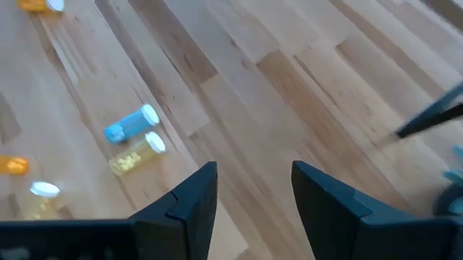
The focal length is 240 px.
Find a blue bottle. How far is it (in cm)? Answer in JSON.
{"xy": [140, 120], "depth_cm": 28.5}
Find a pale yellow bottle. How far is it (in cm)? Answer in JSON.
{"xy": [150, 147], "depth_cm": 29.1}
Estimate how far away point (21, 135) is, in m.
0.320
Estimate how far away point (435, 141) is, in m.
0.259
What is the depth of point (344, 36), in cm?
30.1
